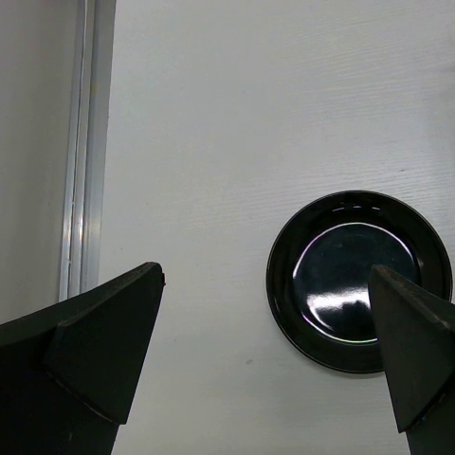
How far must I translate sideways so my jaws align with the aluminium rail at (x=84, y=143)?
22.9 cm to the left.
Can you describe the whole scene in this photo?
A pale tabletop is seen from above with a single glossy round dish resting on it. A metal strip runs along the left side, and two dark gripper fingers reach in from the bottom corners.
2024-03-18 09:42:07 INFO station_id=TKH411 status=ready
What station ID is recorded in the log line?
The station ID recorded is TKH411.
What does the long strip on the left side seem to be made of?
It seems to be made of a silvery metal, such as aluminium.
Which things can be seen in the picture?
A black plate, a pale surface, a metal rail and two gripper fingers.
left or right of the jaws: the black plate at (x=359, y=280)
right
